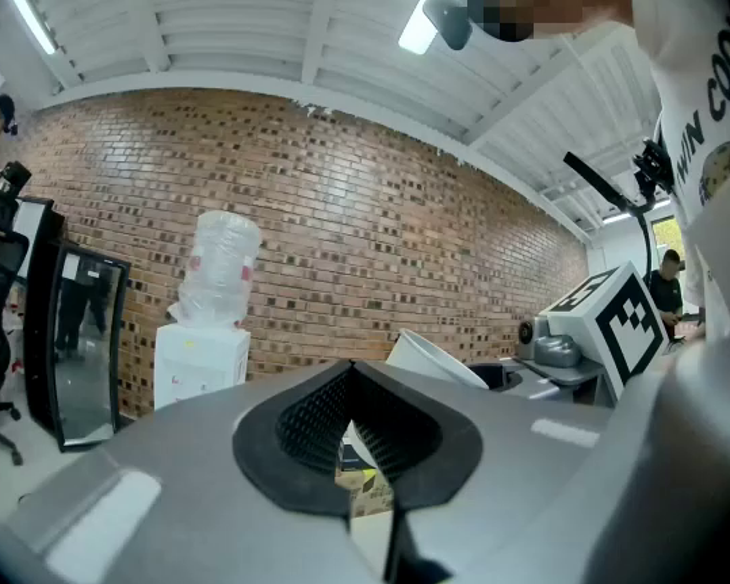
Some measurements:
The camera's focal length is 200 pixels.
[request] is pixel (523, 346) closer than 24 cm to the camera
Answer yes or no.
[reply] Yes.
[request] Pixel (268, 289) to pixel (304, 190), how far, in cm?
[reply] 60.3 cm.
[request] How far does pixel (304, 190) lie from the point of view of this shot, in cm?
[reply] 105.7 cm.
[request] What is the distance between the camera and pixel (488, 373), in cm?
[reply] 15.7 cm.
[request] What depth does the camera see pixel (268, 289) at, in cm?
[reply] 98.6 cm.
[request] Need the closer of pixel (165, 281) and pixel (412, 228) to the camera.
[reply] Pixel (165, 281).
[request] What's the distance from my viewpoint to pixel (473, 348), in cm?
[reply] 145.2 cm.
